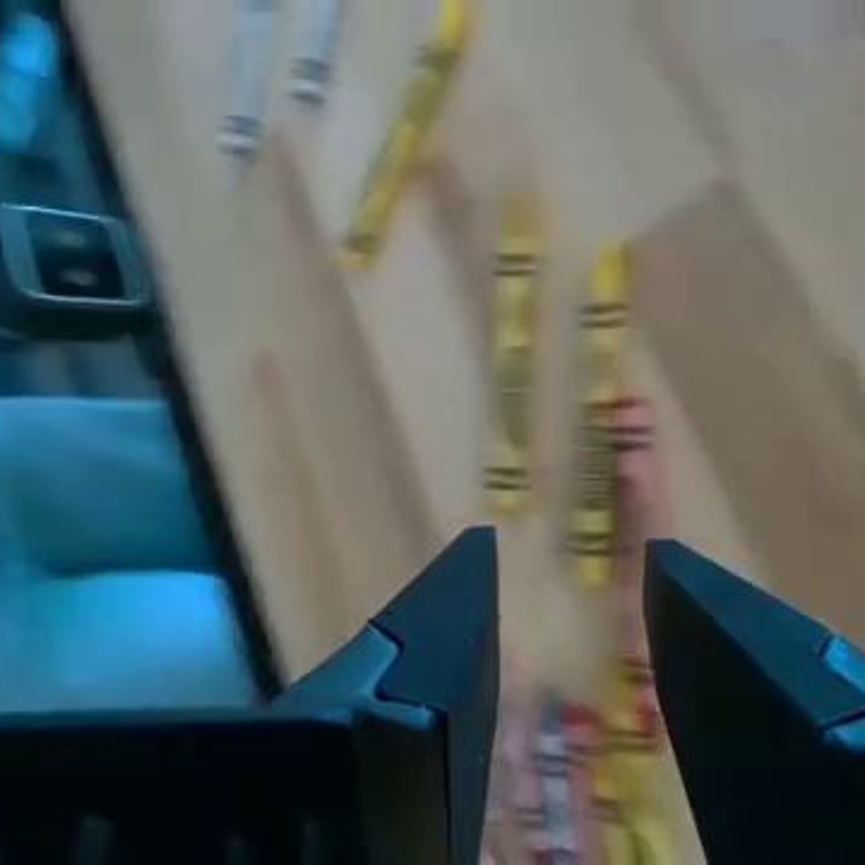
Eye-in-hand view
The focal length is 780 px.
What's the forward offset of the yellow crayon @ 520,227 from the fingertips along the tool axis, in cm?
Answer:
14 cm or so.
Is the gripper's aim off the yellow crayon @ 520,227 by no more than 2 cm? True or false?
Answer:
False.
